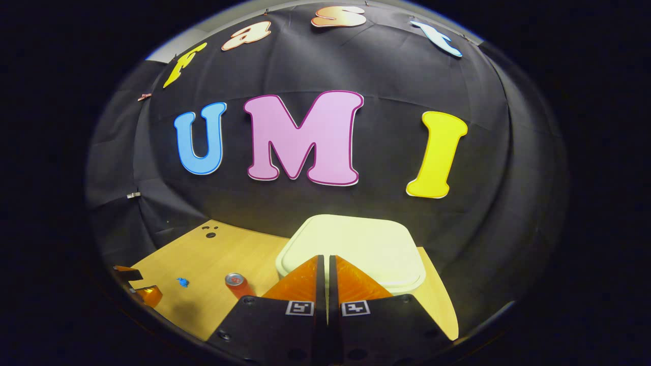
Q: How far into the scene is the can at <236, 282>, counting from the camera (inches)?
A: ~11.6 in
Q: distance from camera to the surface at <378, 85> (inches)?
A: ~13.4 in
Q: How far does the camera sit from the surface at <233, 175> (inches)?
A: ~20.6 in
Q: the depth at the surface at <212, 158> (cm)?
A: ~48.7 cm
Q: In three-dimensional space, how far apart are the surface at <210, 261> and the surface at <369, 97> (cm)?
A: ~82.5 cm
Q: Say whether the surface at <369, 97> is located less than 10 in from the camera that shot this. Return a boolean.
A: False
